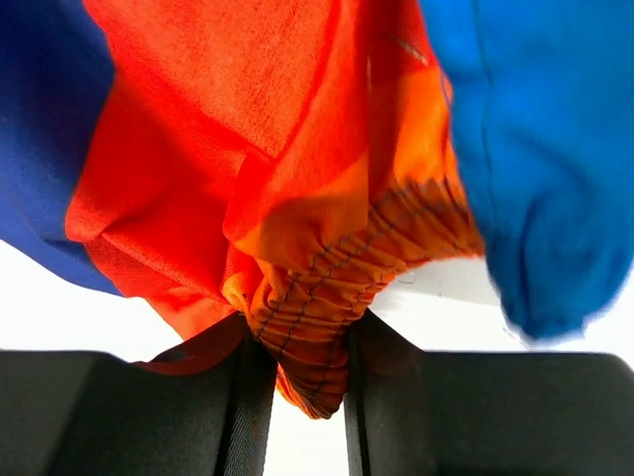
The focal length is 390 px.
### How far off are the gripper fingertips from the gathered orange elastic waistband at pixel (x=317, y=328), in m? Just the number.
0.042

